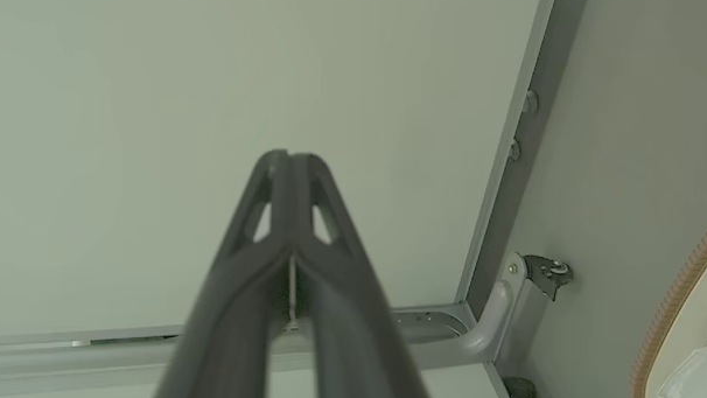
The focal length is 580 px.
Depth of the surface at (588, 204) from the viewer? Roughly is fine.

82 cm.

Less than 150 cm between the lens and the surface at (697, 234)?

Yes.

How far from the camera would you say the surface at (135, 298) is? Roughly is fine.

94 cm.

